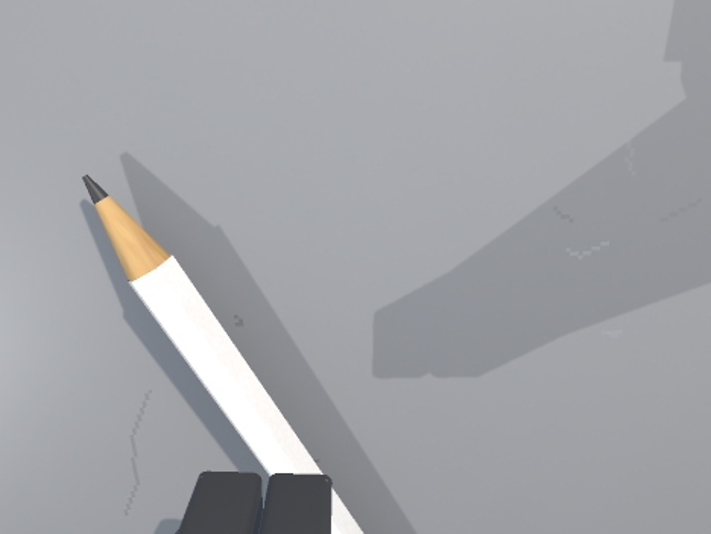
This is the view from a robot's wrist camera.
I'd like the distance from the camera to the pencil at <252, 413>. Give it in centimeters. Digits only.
9.8
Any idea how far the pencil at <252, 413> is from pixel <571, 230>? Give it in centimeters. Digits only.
6.3
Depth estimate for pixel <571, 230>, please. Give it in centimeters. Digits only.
10.0
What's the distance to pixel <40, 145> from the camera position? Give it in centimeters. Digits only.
9.0
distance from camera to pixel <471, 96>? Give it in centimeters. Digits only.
9.2
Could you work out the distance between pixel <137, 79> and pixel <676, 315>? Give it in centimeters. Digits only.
10.1
